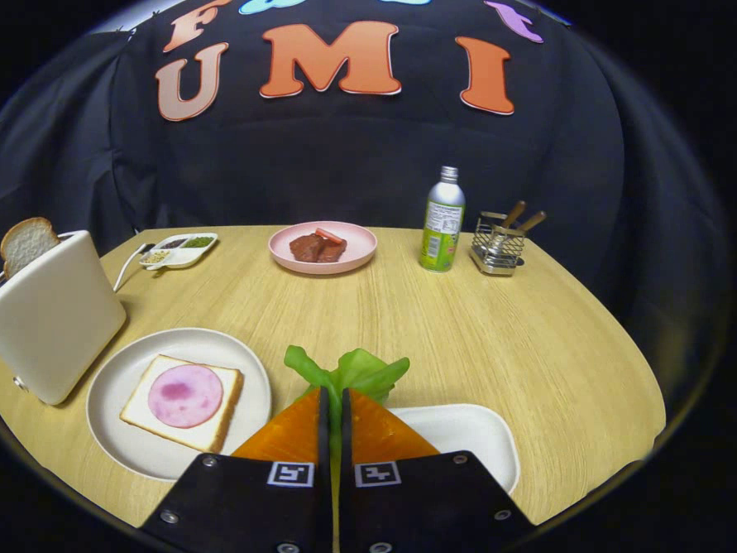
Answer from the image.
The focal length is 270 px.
In this image, the depth of the leafy greens at [349, 374] is roughly 158 mm.
Seen from the camera, the bread at [217, 424] lies at a depth of 162 mm.
From where the picture was taken, pixel [527, 406] is about 219 mm away.
Measured from the camera, pixel [476, 163] is 621 mm away.
The front-to-back separation from pixel [170, 415] back to pixel [154, 130] is 414 mm.
Looking through the camera, pixel [243, 259] is about 482 mm away.
The range from the camera to pixel [409, 212] is 719 mm.
The straight-line distance between the bread at [217, 424] and the leafy greens at [349, 374] is 127 mm.
